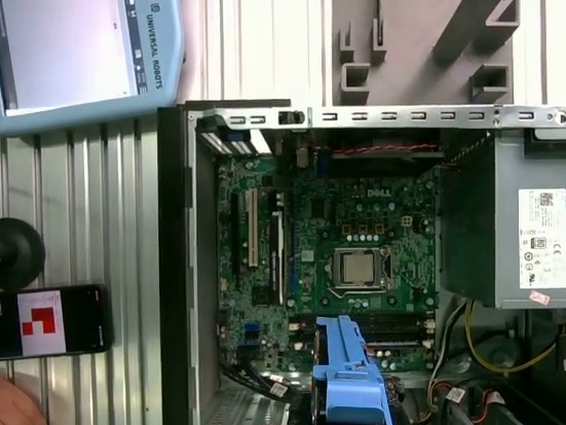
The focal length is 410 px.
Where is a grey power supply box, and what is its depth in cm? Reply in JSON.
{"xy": [519, 234], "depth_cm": 31.7}
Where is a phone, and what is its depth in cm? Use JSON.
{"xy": [67, 319], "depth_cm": 46.3}
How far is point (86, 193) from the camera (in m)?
0.473
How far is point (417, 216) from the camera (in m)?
0.457
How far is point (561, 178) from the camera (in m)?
0.316
